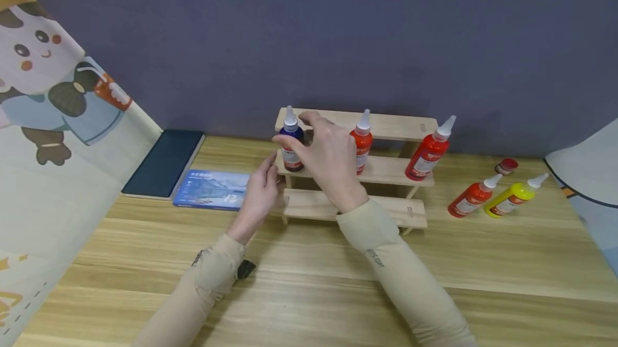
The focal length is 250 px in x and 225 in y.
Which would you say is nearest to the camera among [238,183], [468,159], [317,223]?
[317,223]

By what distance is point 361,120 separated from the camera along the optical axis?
358 millimetres

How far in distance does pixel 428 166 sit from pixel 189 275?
0.408 meters

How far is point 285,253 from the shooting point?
1.536ft

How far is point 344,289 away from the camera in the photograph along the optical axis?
42.3 cm

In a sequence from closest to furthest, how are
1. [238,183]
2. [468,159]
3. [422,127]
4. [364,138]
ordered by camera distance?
[364,138]
[422,127]
[238,183]
[468,159]

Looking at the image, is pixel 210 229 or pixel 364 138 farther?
pixel 210 229

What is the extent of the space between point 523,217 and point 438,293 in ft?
1.202

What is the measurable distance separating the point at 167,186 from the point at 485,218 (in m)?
0.685

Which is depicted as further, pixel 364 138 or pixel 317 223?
pixel 317 223

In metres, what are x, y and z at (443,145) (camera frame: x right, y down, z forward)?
(0.205, -0.048, 0.369)

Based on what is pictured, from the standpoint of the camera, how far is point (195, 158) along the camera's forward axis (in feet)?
2.019

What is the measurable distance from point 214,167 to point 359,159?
363 mm

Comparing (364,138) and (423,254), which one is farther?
(423,254)

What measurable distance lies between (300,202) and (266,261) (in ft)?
0.448

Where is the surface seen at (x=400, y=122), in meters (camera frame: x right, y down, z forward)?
(0.172, -0.106, 0.459)

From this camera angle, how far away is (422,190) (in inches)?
21.73

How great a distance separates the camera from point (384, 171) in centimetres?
45.2

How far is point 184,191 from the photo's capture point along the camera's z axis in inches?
21.07

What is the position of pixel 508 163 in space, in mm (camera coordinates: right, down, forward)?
(476, -28, 575)

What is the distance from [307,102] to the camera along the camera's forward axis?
470 mm

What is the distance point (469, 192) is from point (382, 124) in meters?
0.222

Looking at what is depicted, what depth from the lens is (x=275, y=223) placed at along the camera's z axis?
50.3 centimetres
